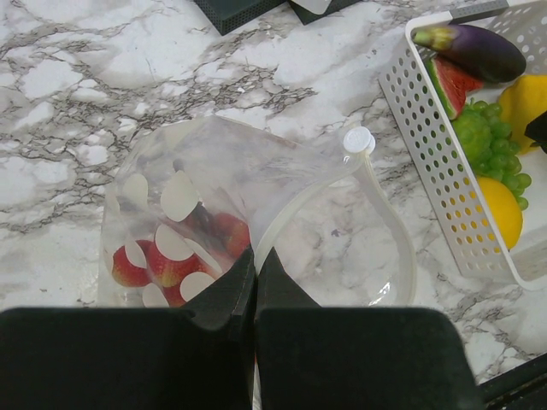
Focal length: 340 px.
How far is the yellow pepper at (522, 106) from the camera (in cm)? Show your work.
Physical size ≈ 9.4 cm
Opposite edges: (522, 75), (522, 153)
Size in the image = 153 − 75 = 78 px
Depth = focal length × physical size / size in the image = 340 × 9.4 / 78 = 41.0 cm
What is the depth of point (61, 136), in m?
0.342
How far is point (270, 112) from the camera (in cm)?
38.9
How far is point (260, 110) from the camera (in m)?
0.386
